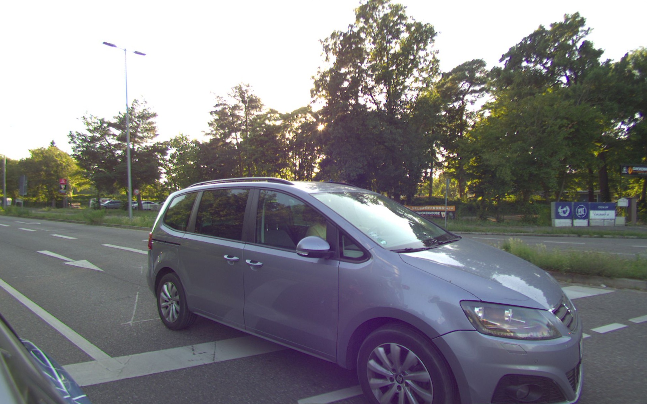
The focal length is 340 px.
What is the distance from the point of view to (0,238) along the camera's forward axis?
1430 cm

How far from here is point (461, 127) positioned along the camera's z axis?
44.5 metres

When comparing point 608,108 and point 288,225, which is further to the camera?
point 608,108

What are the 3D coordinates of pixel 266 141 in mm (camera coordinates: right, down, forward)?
(-7813, -8682, 50862)

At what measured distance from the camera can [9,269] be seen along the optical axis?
7676 millimetres

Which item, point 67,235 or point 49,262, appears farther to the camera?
point 67,235

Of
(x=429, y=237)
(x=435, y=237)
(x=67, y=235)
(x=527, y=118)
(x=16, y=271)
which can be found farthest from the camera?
(x=527, y=118)

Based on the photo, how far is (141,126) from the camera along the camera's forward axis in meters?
46.7

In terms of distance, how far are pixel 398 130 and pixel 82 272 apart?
68.3 feet

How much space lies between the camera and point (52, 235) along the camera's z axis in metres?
15.5

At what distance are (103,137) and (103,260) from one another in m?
42.2

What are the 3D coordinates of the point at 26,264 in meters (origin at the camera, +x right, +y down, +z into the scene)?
(-7.14, 1.51, 8.22)

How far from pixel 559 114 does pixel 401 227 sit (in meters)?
27.5

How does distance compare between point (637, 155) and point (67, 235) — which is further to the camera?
point (637, 155)

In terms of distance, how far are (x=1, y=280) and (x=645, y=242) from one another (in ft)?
67.8

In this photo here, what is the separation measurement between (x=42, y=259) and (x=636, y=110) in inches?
1428

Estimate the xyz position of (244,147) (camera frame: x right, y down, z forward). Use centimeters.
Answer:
(-1162, -810, 5262)

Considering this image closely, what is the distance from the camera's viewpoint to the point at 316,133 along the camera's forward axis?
26.4m

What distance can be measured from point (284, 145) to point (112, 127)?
940 inches

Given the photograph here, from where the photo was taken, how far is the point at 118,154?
48.8 meters

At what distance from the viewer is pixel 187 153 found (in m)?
65.6

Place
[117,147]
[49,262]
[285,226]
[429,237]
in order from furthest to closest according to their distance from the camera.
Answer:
[117,147] → [49,262] → [285,226] → [429,237]

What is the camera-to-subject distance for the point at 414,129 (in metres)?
25.9
